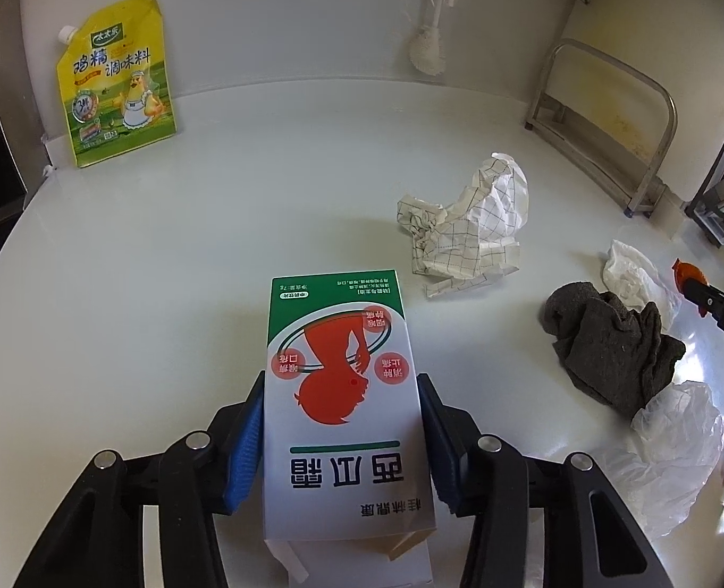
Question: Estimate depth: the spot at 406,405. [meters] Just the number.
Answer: 0.098

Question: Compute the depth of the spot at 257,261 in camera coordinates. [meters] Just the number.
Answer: 0.174

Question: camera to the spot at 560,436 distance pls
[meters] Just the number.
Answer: 0.126

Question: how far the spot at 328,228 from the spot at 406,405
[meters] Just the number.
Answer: 0.130

